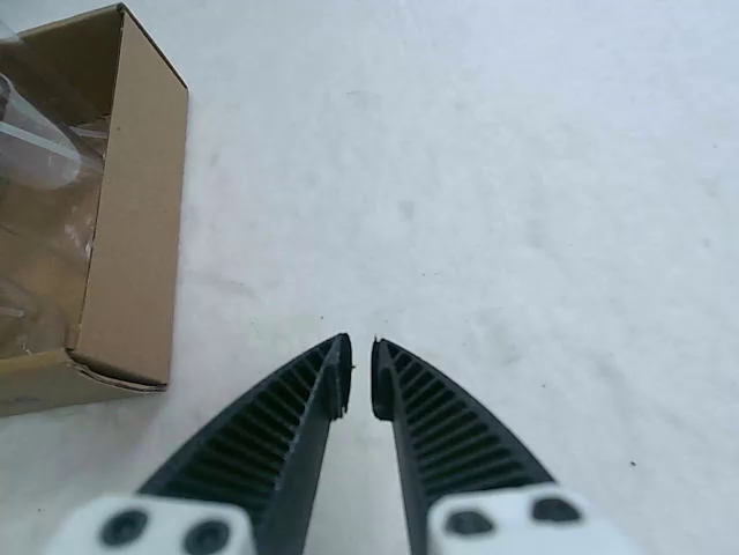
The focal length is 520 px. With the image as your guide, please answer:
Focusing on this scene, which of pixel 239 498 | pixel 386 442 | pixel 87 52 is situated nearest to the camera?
pixel 239 498

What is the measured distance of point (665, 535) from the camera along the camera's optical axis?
0.500 feet

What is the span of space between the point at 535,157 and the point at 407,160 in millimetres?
53

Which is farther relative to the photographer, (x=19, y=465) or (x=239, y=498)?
(x=19, y=465)

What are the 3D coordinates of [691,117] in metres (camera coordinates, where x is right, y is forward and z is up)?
(0.122, 0.204, 0.063)

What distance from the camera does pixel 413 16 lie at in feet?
0.836

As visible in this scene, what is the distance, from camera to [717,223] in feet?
0.608

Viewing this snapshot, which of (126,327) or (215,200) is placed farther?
(215,200)

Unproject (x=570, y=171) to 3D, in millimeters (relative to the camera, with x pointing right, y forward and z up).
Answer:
(76, 205, 42)

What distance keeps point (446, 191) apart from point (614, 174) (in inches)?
2.53

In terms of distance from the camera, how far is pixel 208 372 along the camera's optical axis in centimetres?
20.3

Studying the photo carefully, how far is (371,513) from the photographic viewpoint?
0.171 m

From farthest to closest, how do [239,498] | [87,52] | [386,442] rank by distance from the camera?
[87,52] > [386,442] > [239,498]

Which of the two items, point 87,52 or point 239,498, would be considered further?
point 87,52

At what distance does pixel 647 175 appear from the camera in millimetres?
198

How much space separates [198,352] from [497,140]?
0.149 m

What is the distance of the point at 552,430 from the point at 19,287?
237 mm

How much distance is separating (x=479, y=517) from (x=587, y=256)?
13.8cm

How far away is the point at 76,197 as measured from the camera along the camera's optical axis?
0.832 feet

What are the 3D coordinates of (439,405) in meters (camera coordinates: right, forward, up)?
(0.013, 0.109, -0.027)

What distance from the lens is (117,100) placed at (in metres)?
0.198

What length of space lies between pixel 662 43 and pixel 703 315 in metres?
0.121

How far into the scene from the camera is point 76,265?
0.779 ft
